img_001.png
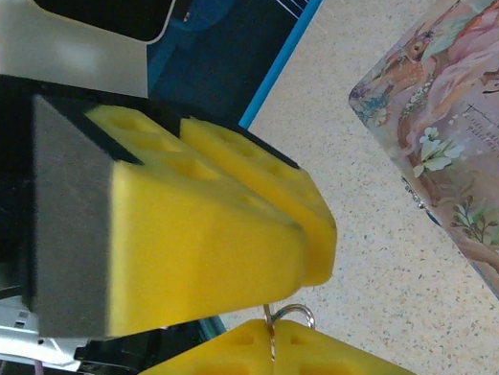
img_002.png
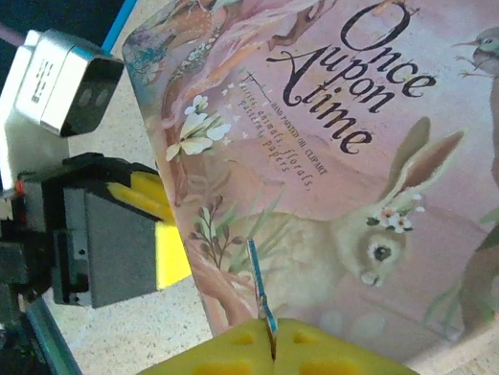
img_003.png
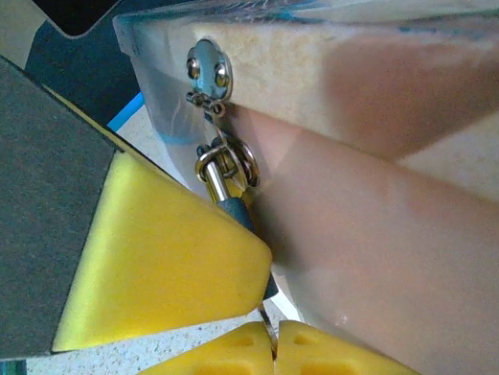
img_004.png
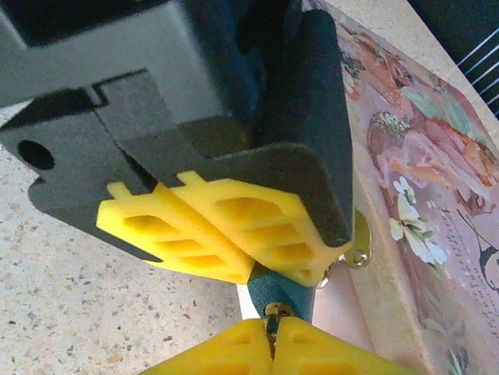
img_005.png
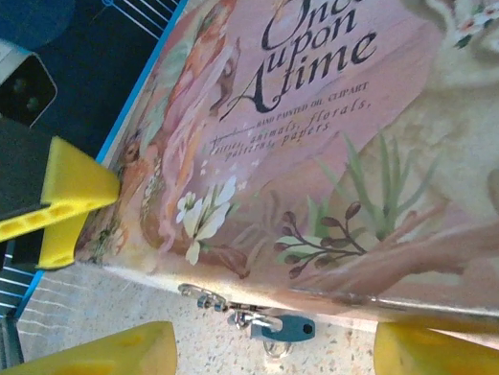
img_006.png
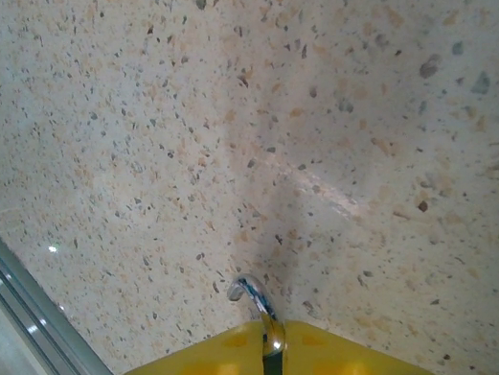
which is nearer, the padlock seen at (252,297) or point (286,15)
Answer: Of the padlock seen at (252,297) and point (286,15), the camera is closer to point (286,15).
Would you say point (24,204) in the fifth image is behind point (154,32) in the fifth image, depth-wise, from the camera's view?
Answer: No.
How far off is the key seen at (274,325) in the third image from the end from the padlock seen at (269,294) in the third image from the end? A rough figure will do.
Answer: The distance from the padlock seen at (269,294) in the third image from the end to the key seen at (274,325) in the third image from the end is 1 cm.
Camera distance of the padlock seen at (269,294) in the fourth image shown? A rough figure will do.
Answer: The padlock seen at (269,294) in the fourth image shown has a depth from the camera of 10 cm.
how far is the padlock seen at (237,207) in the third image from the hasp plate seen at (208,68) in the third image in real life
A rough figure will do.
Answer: Taking depth into account, the hasp plate seen at (208,68) in the third image and the padlock seen at (237,207) in the third image are 3 cm apart.
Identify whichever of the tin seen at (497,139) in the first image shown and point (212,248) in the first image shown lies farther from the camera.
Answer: Comparing the tin seen at (497,139) in the first image shown with point (212,248) in the first image shown, the object at greater depth is the tin seen at (497,139) in the first image shown.
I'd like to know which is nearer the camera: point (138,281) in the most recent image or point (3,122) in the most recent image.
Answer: Of point (3,122) in the most recent image and point (138,281) in the most recent image, the one nearer the lens is point (138,281) in the most recent image.
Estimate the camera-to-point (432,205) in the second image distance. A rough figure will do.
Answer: The camera sees point (432,205) in the second image at a depth of 10 cm.
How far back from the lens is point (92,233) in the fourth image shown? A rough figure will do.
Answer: The range from the camera to point (92,233) in the fourth image shown is 8 cm.
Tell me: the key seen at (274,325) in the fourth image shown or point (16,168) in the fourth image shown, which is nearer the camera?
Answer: In the depth comparison of the key seen at (274,325) in the fourth image shown and point (16,168) in the fourth image shown, the closer one is the key seen at (274,325) in the fourth image shown.
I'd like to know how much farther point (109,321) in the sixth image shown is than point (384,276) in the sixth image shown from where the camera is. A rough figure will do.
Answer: From the camera, point (109,321) in the sixth image shown is more distant than point (384,276) in the sixth image shown by 10 cm.
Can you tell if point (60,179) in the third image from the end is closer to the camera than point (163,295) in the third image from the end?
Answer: Yes.
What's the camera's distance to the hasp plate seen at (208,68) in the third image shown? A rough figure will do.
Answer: Along the camera's viewing axis, the hasp plate seen at (208,68) in the third image shown is 8 cm out.
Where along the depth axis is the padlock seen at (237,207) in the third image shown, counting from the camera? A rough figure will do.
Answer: Seen from the camera, the padlock seen at (237,207) in the third image shown lies at a depth of 9 cm.
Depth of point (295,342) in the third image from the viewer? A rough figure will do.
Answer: Relative to the camera, point (295,342) in the third image sits at a depth of 8 cm.
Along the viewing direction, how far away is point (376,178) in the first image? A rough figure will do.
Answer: The range from the camera to point (376,178) in the first image is 38 cm.
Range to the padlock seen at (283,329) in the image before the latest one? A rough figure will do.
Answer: Measured from the camera, the padlock seen at (283,329) in the image before the latest one is 16 cm away.
